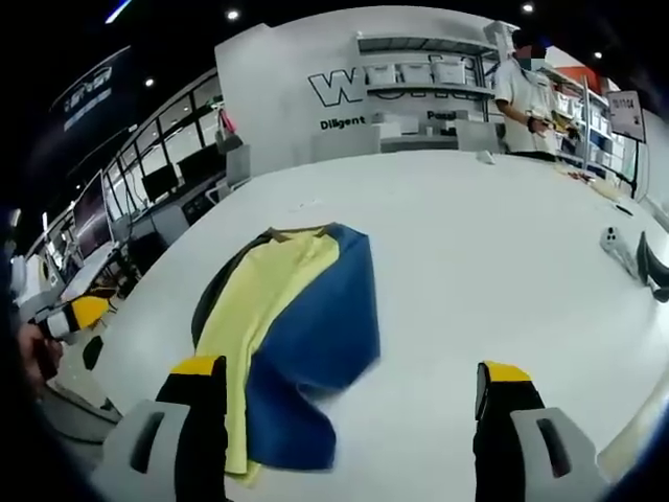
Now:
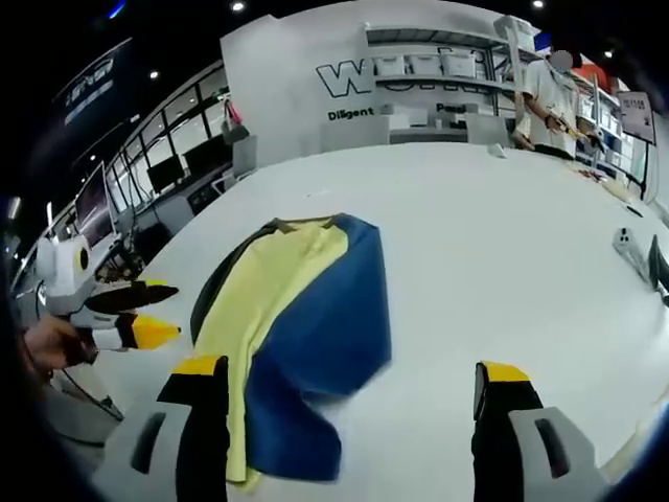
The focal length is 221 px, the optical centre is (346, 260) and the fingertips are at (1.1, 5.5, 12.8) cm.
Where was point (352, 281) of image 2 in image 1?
[344, 287]
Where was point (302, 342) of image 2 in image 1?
[298, 343]
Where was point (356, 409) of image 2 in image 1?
[349, 403]
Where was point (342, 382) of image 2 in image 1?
[335, 377]
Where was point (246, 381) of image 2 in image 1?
[246, 380]
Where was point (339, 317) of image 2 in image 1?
[331, 320]
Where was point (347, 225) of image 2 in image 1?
[338, 234]
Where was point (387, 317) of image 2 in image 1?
[376, 320]
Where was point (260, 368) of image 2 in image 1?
[259, 367]
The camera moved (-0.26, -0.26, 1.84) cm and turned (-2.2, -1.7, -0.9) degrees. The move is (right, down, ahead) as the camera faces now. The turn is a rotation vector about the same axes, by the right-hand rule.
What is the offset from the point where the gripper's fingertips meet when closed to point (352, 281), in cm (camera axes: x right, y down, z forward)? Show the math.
Match in image 1: (344, 287)
Lens distortion: small
Without the rotation = (344, 287) rotated by (2.2, 1.7, 0.9) degrees = (350, 278)
Disparity in y = 278 - 281 = -3 px, too small to triangulate
Depth: about 25.4 cm
Right of the camera = (x - centre x) * depth / focal length = (352 - 346) * 25.4 / 221 = 0.7 cm
Down from the camera = (y - centre y) * depth / focal length = (281 - 260) * 25.4 / 221 = 2.4 cm
From the fingertips = (right, down, depth) - fingertips = (0.7, 2.4, 25.4) - (1.1, 5.5, 12.8) = (-0.4, -3.1, 12.6) cm
Between the fingers? no
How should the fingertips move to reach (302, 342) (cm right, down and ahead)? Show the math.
Match in image 1: (298, 343)
Lens distortion: too large to triangulate
Depth: about 19.5 cm
Right of the camera: about -4.1 cm
Down from the camera: about 7.7 cm
From the fingertips = (right, down, depth) - fingertips = (-4.1, 7.7, 19.5) - (1.1, 5.5, 12.8) = (-5.2, 2.2, 6.7) cm
Between the fingers? no
